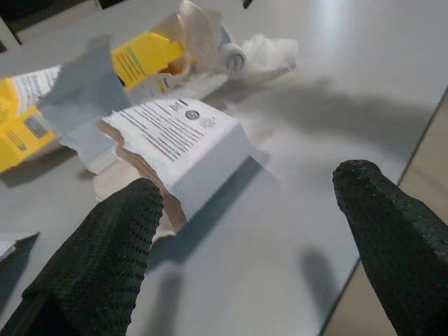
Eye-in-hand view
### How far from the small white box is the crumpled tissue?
18.9 centimeters

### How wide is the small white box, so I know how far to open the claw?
7.5 centimeters

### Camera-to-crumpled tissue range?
30.8 centimeters

